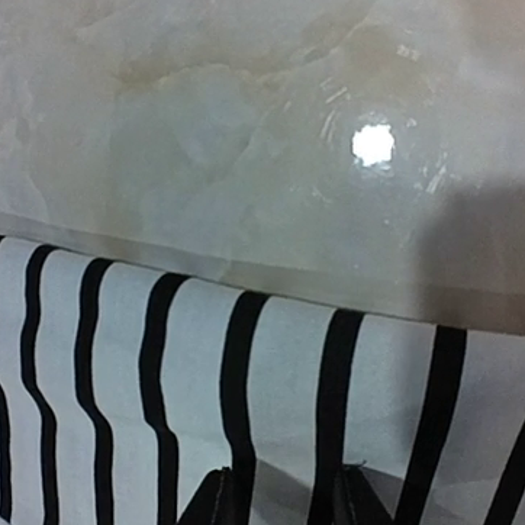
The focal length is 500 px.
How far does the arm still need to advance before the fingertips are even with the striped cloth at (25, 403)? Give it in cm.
2.9
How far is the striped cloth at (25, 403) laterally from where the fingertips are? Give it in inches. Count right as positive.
-2.8
